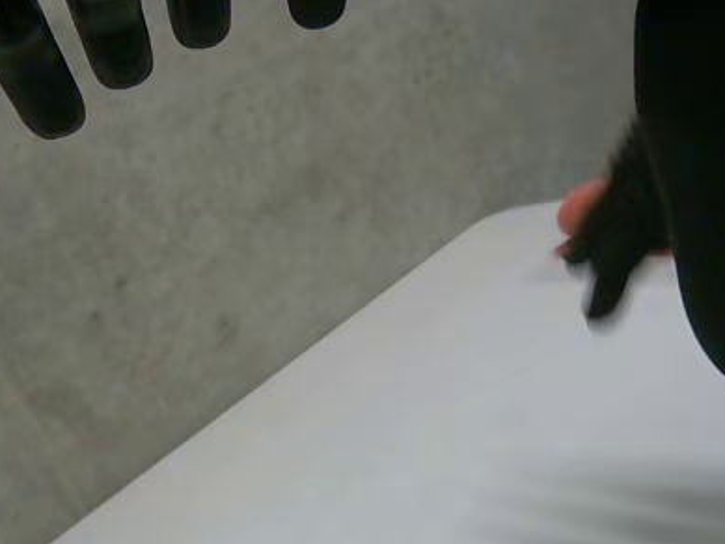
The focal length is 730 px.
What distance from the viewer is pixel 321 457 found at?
55.6 centimetres

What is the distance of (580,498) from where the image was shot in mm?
388

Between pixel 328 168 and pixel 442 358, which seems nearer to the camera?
pixel 442 358

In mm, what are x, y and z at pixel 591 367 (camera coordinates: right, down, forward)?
(158, 67, 508)

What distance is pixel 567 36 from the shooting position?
1.19 metres

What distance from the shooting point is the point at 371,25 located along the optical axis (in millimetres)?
921

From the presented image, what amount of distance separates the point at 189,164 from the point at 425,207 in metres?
0.34

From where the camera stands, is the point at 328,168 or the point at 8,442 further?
the point at 328,168

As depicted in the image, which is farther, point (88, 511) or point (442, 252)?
point (442, 252)

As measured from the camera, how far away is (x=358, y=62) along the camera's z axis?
901 mm

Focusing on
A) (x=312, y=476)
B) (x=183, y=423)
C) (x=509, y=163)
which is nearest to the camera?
(x=312, y=476)

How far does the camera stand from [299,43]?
2.774 feet

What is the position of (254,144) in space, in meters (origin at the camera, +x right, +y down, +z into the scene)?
(-0.118, -0.138, 0.797)

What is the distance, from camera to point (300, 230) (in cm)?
82.9

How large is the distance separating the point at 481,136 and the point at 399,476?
0.66m

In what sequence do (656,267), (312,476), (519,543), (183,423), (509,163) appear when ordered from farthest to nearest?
1. (509,163)
2. (183,423)
3. (656,267)
4. (312,476)
5. (519,543)

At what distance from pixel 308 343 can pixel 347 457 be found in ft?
0.97

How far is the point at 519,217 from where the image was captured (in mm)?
938

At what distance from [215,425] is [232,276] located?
0.16m

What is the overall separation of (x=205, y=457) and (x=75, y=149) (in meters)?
0.31

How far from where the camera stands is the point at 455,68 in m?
1.02

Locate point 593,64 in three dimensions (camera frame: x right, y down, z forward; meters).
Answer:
(0.382, -0.344, 1.237)

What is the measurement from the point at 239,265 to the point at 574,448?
0.44 m
